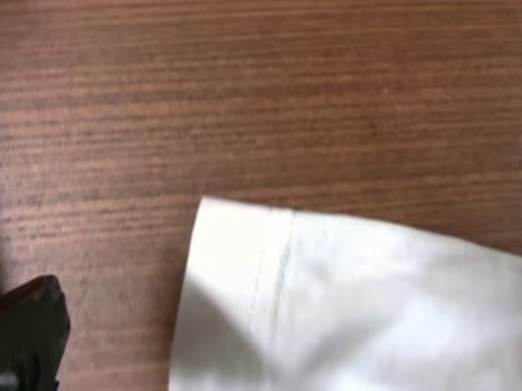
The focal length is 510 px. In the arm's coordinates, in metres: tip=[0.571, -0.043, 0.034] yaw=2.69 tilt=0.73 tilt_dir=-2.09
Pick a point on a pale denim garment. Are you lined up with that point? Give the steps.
Pale denim garment: at (344, 308)
Spot straight below the gripper: (302, 291)
Error right in the image ~ 0.012 m
Error up in the image ~ -0.004 m
Image right, in the arm's axes = (cos(yaw), sin(yaw)) = (cos(2.69), sin(2.69)) = (-0.900, 0.436)
Image up, in the arm's axes = (-sin(yaw), cos(yaw)) = (-0.436, -0.900)
Move = error right * image right + error up * image up = 0.012 * (-0.900, 0.436) + (-0.004) * (-0.436, -0.900) = (-0.009, 0.009) m
New position = tip + move = (0.571, -0.043) + (-0.009, 0.009) = (0.562, -0.034) m
Distance to move = sqrt((-0.009)**2 + 0.009**2) = 0.013 m
Lined up (within 0.02 m)? 0.013 < 0.02, so yes
